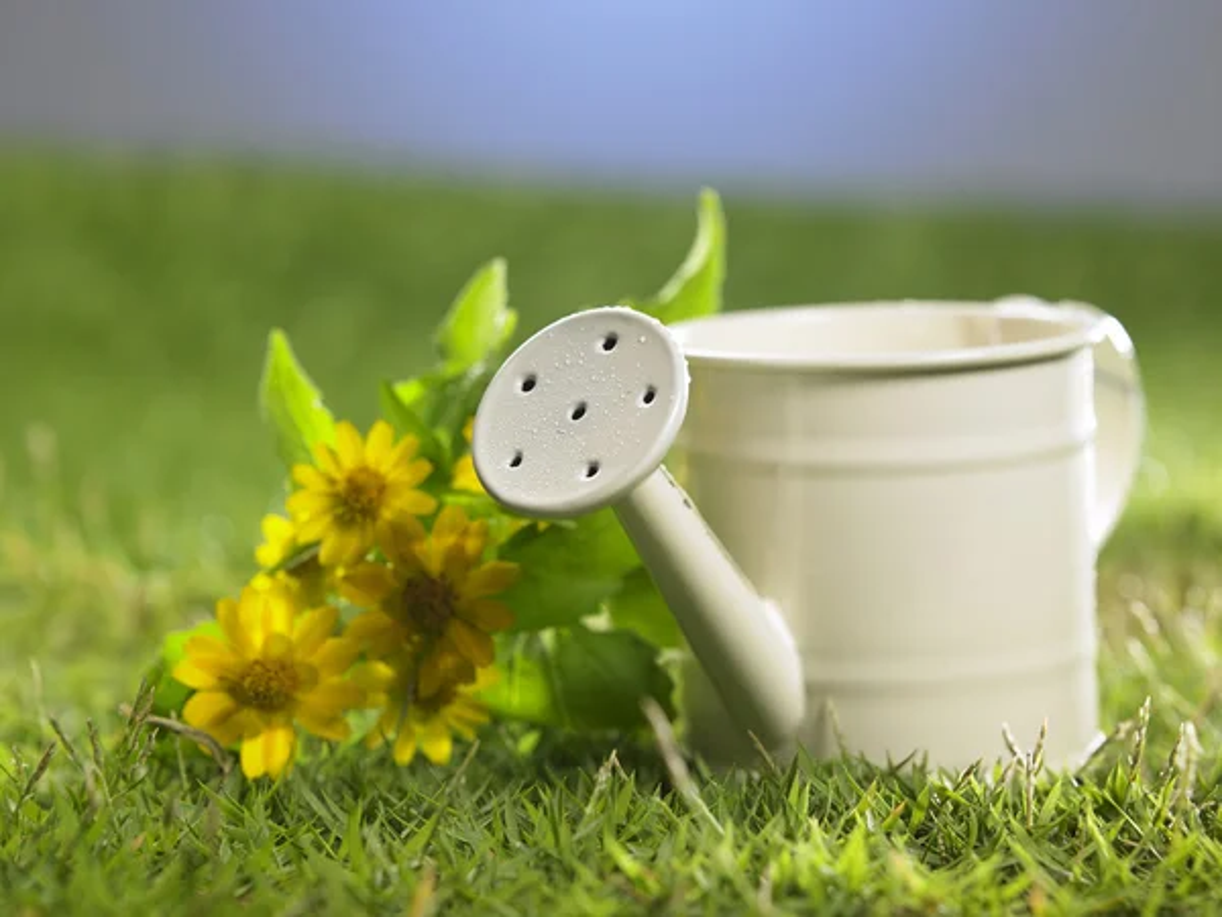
Operator: Is the separation between the watering can located at (846, 506) and the camera under 89 centimetres?
Robot: Yes
Operator: distance from camera to the green leaf located at (579, 679)? Roughly is fine.
Robot: 64 centimetres
Operator: Depth to the bouquet of yellow flower located at (424, 569), please. Roughly is fine.
Robot: 62 centimetres
Operator: what is distance between the watering can spout located at (612, 459) and the spot at (831, 748)
Roughly is fine.
Robot: 11 centimetres
Operator: How far is the watering can spout located at (612, 459) from where the picture was taken? Roughly is fine.
Robot: 56 centimetres
Operator: Depth to the yellow flower located at (269, 679), please. Roughly is fine.
Robot: 61 centimetres
Operator: Depth of the spot at (1001, 716) from the viewer? Roughly is fine.
Robot: 62 centimetres
Operator: How much distance separates the camera from the spot at (933, 761)? Roughly is fine.
Robot: 62 centimetres
